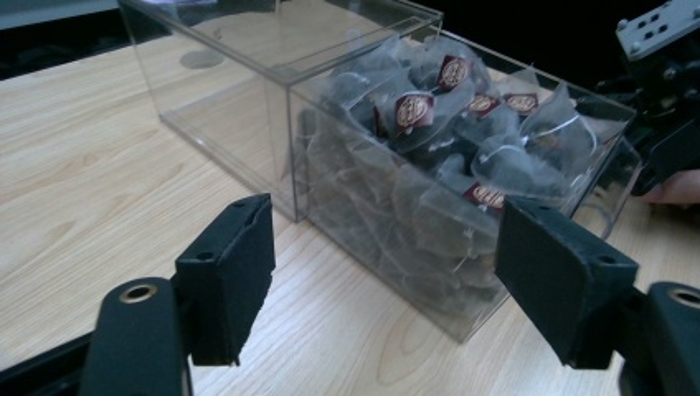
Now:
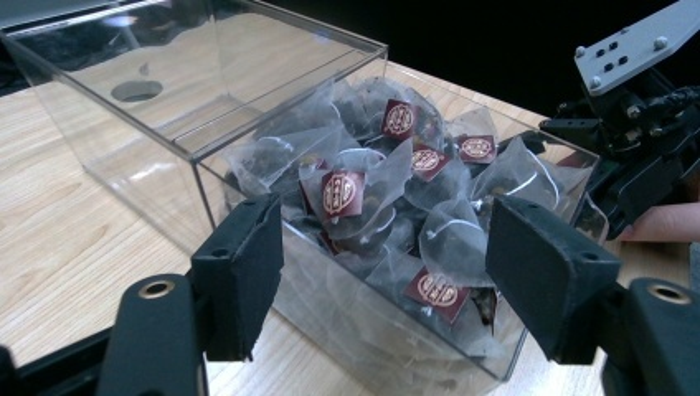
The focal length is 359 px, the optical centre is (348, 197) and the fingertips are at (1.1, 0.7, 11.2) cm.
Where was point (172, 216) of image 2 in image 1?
[238, 161]
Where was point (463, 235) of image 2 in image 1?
[512, 157]
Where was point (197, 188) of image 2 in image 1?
[285, 112]
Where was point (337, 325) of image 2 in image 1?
[394, 240]
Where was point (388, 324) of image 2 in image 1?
[447, 219]
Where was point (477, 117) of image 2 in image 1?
[523, 77]
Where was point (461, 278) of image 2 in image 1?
[510, 189]
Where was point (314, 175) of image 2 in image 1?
[387, 102]
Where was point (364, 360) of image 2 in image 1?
[414, 274]
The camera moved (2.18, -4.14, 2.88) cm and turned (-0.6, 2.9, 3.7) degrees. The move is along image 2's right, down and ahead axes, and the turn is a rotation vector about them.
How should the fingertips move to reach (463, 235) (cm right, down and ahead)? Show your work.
Same point in image 1: (512, 157)
Lens distortion: small
Corrected for the turn = (512, 157) rotated by (0.6, -2.9, -3.7) degrees = (488, 144)
Shift in y = 144 - 235 = -91 px
Pixels from centre = 144 - 197 = -53 px
Depth = (focal length * move down - pixels from centre * move ahead) / shift = (359 * (-4.14) - (-53) * 2.88) / (-91) = (-1486.26 - (-152.64)) / (-91) = -1333.62 / (-91) = 14.7 cm
Right of the camera = (x - centre x) * depth / focal length = (463 - 348) * 14.7 / 359 = 4.7 cm
Down from the camera = (y - centre y) * depth / focal length = (235 - 197) * 14.7 / 359 = 1.6 cm
Offset = (right, down, depth) - fingertips = (4.7, 1.6, 14.7) - (1.1, 0.7, 11.2) = (3.6, 0.9, 3.5) cm
Would the fingertips close on that exact spot? no
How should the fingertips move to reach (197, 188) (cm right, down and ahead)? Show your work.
Same point in image 1: (285, 112)
Lens distortion: small
Corrected for the turn = (285, 112) rotated by (0.6, -2.9, -3.7) degrees = (260, 112)
Shift in y = 112 - 188 = -76 px
Pixels from centre = 112 - 197 = -85 px
Depth = (focal length * move down - pixels from centre * move ahead) / shift = (359 * (-4.14) - (-85) * 2.88) / (-76) = (-1486.26 - (-244.8)) / (-76) = -1241.46 / (-76) = 16.3 cm
Right of the camera = (x - centre x) * depth / focal length = (197 - 348) * 16.3 / 359 = -6.9 cm
Down from the camera = (y - centre y) * depth / focal length = (188 - 197) * 16.3 / 359 = -0.4 cm
Offset = (right, down, depth) - fingertips = (-6.9, -0.4, 16.3) - (1.1, 0.7, 11.2) = (-8.0, -1.1, 5.1) cm
Would the fingertips close on that exact spot? no
